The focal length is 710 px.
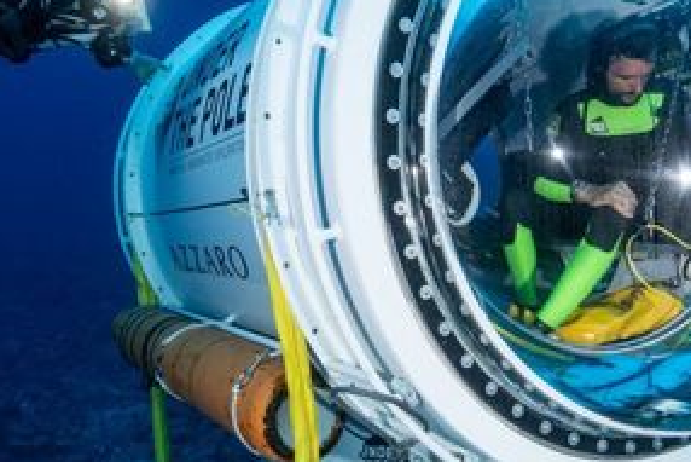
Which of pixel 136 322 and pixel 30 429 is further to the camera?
pixel 30 429

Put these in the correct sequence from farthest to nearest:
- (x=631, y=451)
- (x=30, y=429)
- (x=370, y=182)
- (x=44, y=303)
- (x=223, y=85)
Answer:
(x=44, y=303)
(x=30, y=429)
(x=223, y=85)
(x=631, y=451)
(x=370, y=182)

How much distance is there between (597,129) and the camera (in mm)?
2959

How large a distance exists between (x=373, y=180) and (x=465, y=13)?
989mm

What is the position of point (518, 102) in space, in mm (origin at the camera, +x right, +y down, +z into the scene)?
(692, -537, 3093)

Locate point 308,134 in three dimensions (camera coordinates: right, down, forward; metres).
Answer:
(-0.09, -0.22, 1.61)

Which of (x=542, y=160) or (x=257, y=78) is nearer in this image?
(x=257, y=78)

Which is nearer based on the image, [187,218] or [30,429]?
[187,218]

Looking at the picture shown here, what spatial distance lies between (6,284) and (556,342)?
17.8 meters

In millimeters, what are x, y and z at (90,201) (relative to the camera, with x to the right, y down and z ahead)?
(-17462, -1966, 46372)

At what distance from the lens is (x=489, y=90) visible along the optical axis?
2.94m

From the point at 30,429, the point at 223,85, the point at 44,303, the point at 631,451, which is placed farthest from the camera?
the point at 44,303

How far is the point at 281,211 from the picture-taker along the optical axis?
1.68m

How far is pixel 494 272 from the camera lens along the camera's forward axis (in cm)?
288

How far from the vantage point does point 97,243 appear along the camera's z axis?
24485mm

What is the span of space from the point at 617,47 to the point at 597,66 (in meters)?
0.13

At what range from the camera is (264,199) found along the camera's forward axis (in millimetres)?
1715

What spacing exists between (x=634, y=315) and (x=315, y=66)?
62.1 inches

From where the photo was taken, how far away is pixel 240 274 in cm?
261

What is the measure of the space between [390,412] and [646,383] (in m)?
0.81

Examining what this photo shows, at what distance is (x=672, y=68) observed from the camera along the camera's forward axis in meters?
2.93

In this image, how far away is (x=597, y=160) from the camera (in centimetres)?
297

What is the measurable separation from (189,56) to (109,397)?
653 centimetres
